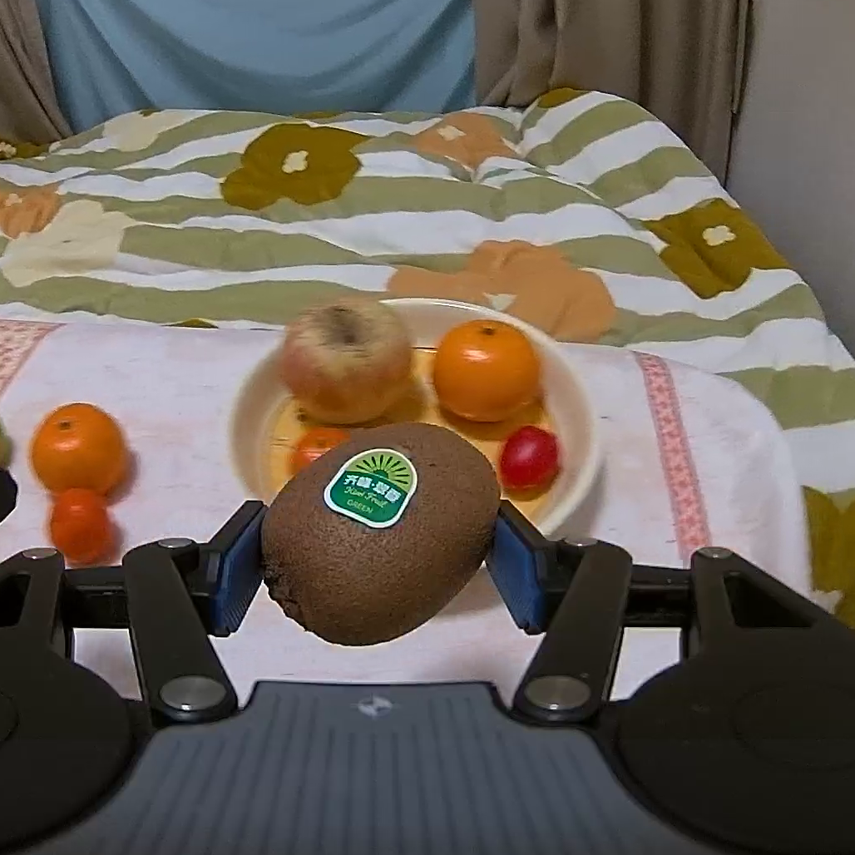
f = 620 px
<question>I'd like the distance from the camera to the apple located at (347, 355).
A: 6 in
B: 12 in</question>
<answer>B</answer>
<question>will need to grip the brown kiwi, how wide is it
A: 2 in
B: 4 in</question>
<answer>A</answer>
<question>Camera-wise, the brown kiwi or the striped floral blanket, which is closer?
A: the striped floral blanket
B: the brown kiwi</question>
<answer>B</answer>
